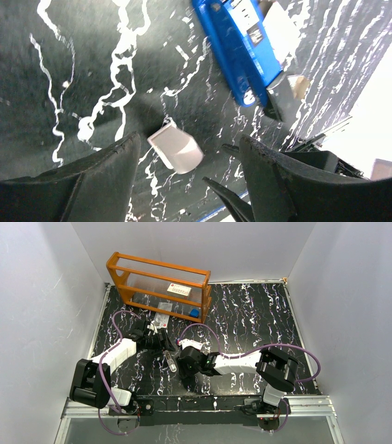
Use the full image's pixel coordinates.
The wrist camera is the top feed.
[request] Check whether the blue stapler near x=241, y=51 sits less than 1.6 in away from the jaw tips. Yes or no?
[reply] no
